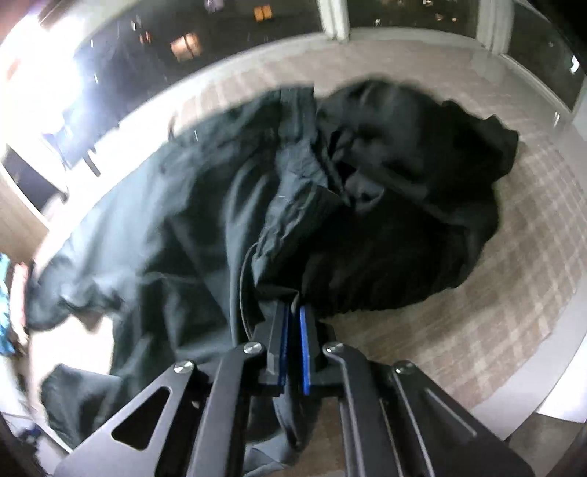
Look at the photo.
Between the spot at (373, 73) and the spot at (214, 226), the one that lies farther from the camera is the spot at (373, 73).
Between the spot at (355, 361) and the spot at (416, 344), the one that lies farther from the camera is the spot at (416, 344).
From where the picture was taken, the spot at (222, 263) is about 17.6 cm away.
